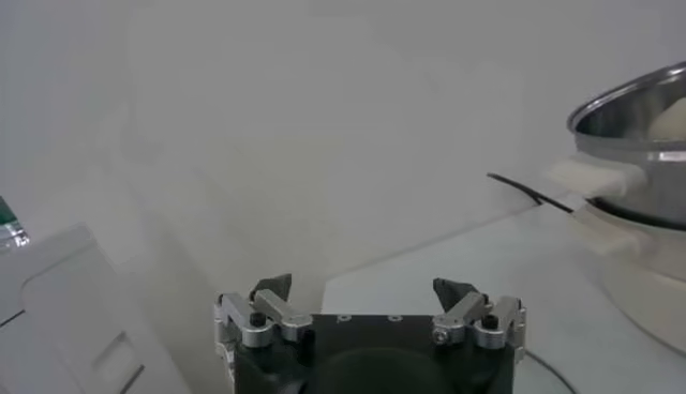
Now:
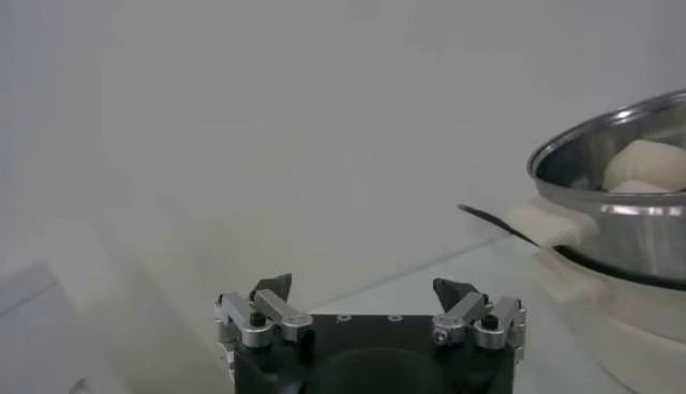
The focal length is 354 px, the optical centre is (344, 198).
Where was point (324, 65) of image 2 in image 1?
[355, 29]
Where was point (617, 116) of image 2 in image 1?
[668, 73]
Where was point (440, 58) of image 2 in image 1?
[474, 21]
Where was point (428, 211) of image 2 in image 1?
[456, 179]
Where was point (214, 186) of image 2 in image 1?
[245, 152]
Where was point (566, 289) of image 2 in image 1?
[606, 242]
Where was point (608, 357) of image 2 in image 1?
[644, 312]
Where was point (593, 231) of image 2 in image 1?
[640, 181]
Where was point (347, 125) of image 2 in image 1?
[377, 91]
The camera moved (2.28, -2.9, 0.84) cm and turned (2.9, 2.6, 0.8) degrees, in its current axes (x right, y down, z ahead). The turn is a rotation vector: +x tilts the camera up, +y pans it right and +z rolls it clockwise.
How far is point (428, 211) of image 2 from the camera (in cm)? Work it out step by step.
In image 1: (456, 179)
Lens distortion: small
Corrected for the turn = (456, 179) rotated by (-2.9, -2.6, -0.8) degrees = (438, 196)
Disparity in y = 196 - 211 = -15 px
Pixels from centre = 196 - 198 = -2 px
Depth = (focal length * move down - pixels from centre * move ahead) / disparity = (354 * (-2.9) - (-2) * 0.84) / (-15) = (-1026.6 - (-1.68)) / (-15) = -1024.92 / (-15) = 68.3 cm
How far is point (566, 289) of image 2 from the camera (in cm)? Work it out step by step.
In image 1: (606, 242)
Lens distortion: small
Corrected for the turn = (606, 242) rotated by (-2.9, -2.6, -0.8) degrees = (584, 255)
Disparity in y = 255 - 289 = -34 px
Pixels from centre = 255 - 198 = 57 px
Depth = (focal length * move down - pixels from centre * move ahead) / disparity = (354 * (-2.9) - 57 * 0.84) / (-34) = (-1026.6 - 47.88) / (-34) = -1074.48 / (-34) = 31.6 cm
